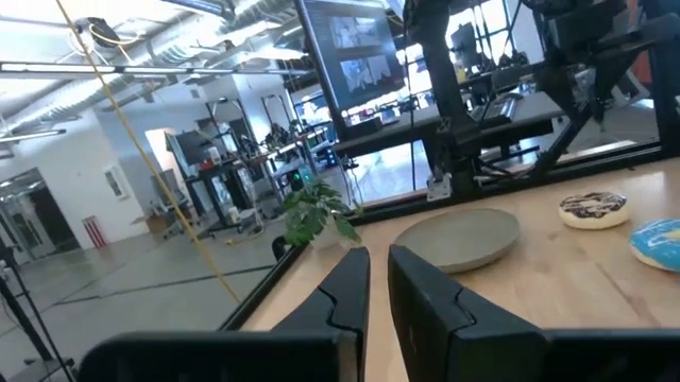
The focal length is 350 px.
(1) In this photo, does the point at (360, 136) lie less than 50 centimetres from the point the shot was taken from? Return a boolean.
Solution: False
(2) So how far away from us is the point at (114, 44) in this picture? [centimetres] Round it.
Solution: Roughly 390 centimetres.
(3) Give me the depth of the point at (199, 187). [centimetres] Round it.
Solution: Roughly 437 centimetres.
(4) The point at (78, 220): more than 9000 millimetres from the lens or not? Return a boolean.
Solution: False
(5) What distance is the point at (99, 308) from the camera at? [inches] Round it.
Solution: Roughly 125 inches.
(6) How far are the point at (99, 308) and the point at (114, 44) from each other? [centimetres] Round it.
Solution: Roughly 291 centimetres.
